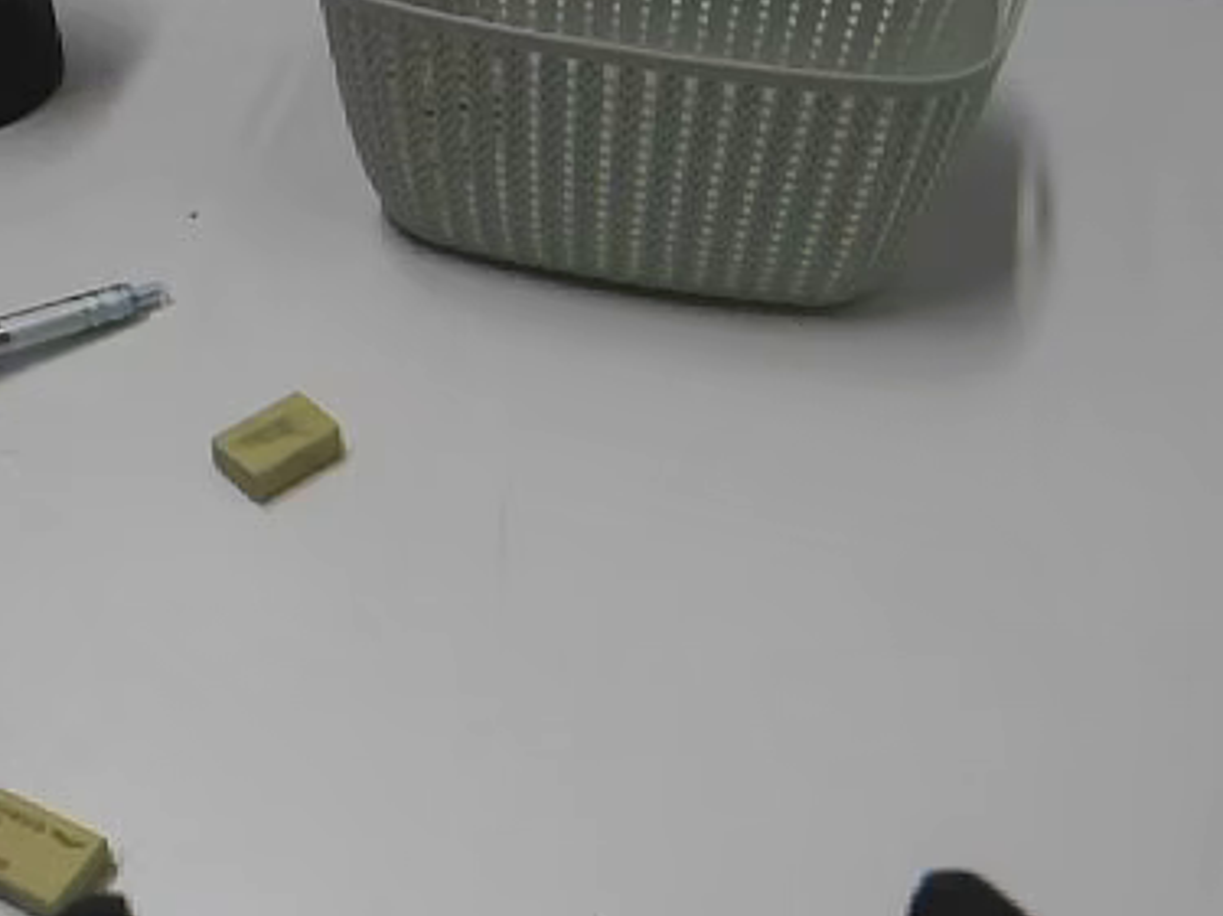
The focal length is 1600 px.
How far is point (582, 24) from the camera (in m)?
0.58
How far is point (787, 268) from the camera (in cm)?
49.3
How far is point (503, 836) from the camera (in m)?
0.39
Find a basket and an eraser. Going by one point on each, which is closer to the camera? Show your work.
Basket: at (712, 125), depth ≈ 45.2 cm
Eraser: at (24, 852), depth ≈ 36.8 cm
Compare the depths: 36.8 < 45.2
Closer to the camera: eraser
